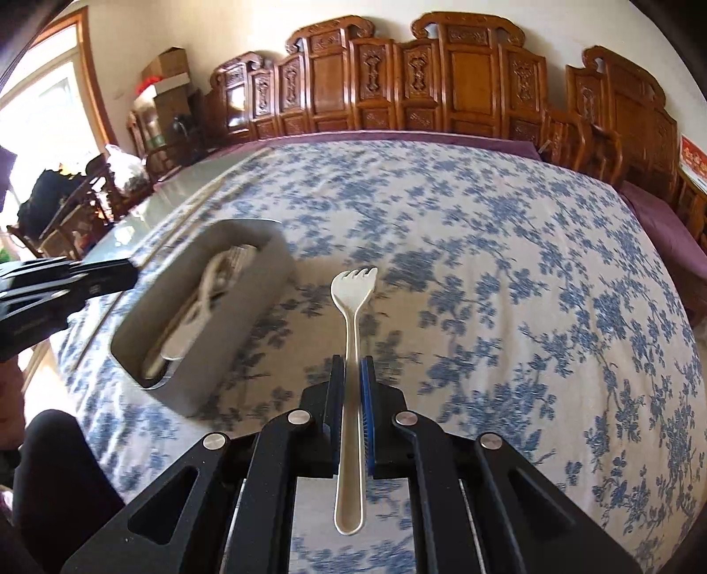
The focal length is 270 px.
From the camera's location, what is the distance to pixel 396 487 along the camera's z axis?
0.454 ft

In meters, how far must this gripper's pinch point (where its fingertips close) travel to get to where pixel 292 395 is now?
0.087

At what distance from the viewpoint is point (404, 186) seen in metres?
0.397

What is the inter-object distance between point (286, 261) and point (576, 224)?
402 millimetres

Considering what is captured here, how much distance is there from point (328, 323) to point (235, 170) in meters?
0.576

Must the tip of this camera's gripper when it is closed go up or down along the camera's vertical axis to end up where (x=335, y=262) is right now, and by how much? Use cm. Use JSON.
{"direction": "up", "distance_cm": 7.5}

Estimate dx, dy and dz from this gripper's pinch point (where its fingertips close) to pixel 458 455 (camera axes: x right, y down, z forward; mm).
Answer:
(30, 10, -63)

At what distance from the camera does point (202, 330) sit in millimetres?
179

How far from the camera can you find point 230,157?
0.762 m

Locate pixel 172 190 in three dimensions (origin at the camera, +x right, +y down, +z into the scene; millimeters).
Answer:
(-562, -336, 667)

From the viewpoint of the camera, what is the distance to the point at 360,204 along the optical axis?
14.20 inches

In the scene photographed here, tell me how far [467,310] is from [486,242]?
10.9 cm

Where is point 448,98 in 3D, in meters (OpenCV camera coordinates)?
(0.420, -0.872, 0.897)

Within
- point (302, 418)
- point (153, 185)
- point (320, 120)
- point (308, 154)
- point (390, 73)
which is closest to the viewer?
point (302, 418)

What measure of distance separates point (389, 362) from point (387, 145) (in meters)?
0.548

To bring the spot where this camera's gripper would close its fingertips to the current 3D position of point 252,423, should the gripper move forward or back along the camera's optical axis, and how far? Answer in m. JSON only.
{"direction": "forward", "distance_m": 0.050}

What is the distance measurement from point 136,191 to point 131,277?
185.2cm

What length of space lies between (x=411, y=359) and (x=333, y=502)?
0.390ft

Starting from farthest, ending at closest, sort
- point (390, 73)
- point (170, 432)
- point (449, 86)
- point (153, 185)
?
1. point (153, 185)
2. point (390, 73)
3. point (449, 86)
4. point (170, 432)

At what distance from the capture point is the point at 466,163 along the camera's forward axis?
1.480ft

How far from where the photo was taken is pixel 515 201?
13.36 inches

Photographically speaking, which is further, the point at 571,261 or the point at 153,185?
the point at 153,185

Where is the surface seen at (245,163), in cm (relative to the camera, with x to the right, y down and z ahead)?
(-29.2, -36.8, 63.8)

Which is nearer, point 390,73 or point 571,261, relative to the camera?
point 571,261

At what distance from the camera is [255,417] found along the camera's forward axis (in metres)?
0.183

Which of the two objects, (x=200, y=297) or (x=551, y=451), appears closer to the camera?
(x=551, y=451)

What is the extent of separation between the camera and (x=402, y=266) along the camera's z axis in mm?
270
